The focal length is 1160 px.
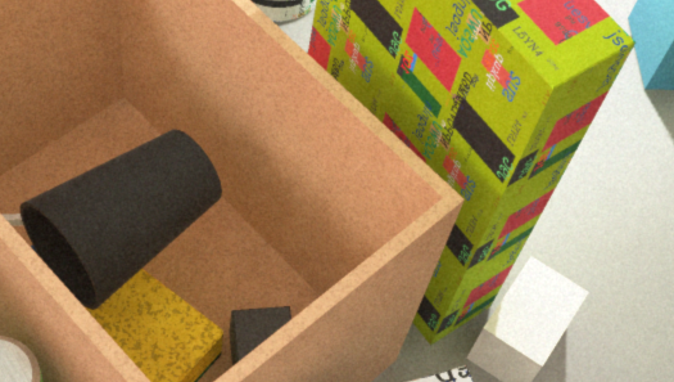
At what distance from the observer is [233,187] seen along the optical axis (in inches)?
32.68

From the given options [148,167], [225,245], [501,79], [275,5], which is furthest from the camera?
[275,5]

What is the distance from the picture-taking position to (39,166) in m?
0.85

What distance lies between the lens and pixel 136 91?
86.5cm

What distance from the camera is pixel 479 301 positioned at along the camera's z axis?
2.639 feet

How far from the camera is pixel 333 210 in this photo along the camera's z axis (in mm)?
729

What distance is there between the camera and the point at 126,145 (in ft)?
2.85

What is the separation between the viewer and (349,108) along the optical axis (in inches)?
25.33

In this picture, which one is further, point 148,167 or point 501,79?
point 148,167

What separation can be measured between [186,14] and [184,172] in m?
0.10

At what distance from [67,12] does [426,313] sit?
31.5 centimetres

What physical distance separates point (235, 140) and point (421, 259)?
0.627 feet

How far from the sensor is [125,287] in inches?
30.20

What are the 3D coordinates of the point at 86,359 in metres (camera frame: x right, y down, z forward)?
(-0.127, 0.086, 0.586)

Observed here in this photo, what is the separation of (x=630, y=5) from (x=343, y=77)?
380mm

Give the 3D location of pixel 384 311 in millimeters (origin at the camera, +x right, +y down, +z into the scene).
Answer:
(28, 70, 673)
